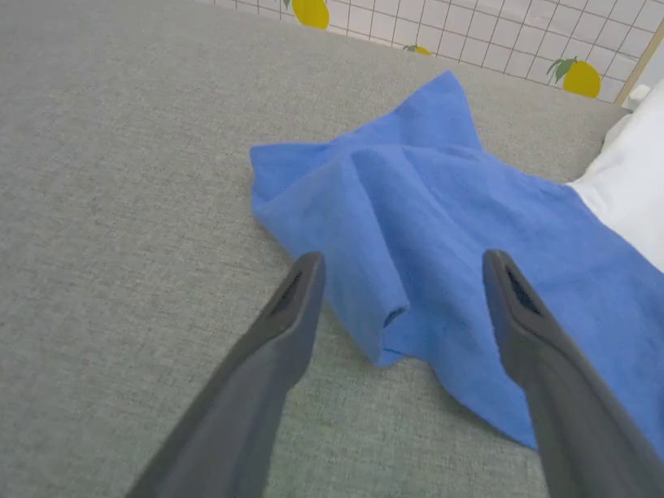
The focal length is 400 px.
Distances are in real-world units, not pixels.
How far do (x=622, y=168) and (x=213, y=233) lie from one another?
241 millimetres

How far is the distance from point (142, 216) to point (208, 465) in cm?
14.8

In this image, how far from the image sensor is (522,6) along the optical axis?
0.701 metres

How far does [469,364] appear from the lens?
5.63 inches

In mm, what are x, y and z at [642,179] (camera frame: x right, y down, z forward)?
(194, -44, 222)

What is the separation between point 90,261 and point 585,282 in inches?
8.46

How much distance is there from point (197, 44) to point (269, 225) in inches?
8.30

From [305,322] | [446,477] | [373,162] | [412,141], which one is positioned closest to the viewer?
[305,322]

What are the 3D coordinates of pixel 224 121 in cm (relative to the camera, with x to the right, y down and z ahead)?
(-6.2, -7.5, 23.8)

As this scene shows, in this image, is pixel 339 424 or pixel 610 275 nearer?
pixel 339 424

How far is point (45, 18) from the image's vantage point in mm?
324

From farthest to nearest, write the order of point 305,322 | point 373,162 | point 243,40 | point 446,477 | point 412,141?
point 243,40, point 412,141, point 373,162, point 446,477, point 305,322

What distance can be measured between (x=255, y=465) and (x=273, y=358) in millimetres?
19

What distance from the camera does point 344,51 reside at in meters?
0.333

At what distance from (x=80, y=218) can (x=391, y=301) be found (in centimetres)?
14.1

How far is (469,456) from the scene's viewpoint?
13.2cm

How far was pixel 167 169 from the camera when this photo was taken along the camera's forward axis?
207 millimetres

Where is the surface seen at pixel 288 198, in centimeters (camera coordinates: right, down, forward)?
(-1.8, -2.1, 16.6)

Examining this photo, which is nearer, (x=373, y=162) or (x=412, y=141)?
(x=373, y=162)

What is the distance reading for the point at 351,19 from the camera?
82.1 cm

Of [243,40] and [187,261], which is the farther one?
[243,40]

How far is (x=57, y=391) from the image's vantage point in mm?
139

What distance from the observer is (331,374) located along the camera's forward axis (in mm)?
147
